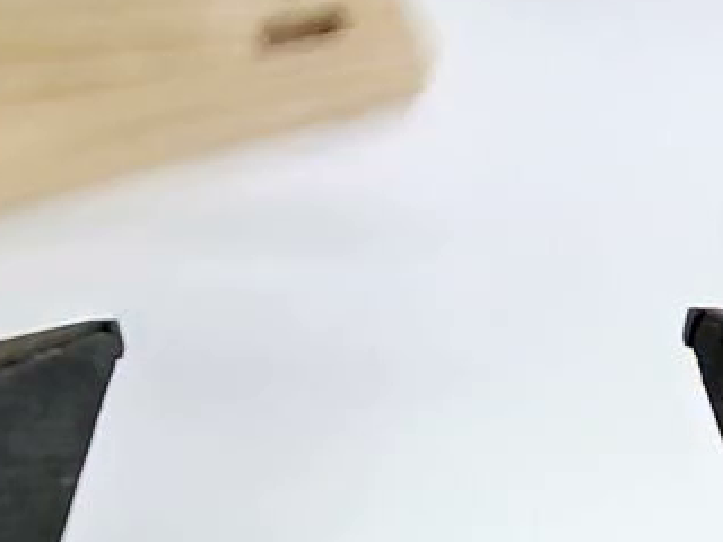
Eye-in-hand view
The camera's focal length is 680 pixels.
The surface at (x=75, y=50) lies at roughly 24.2 cm from the camera.
From the viewpoint of this photo, the surface at (x=1, y=518) is 7.8 cm away.
The estimated distance from the surface at (x=1, y=518) to the surface at (x=211, y=82) is 19.0 cm.
The estimated depth of the surface at (x=1, y=448) from the camera is 7.7 cm.
The scene depth at the surface at (x=211, y=82) is 24.4 cm.
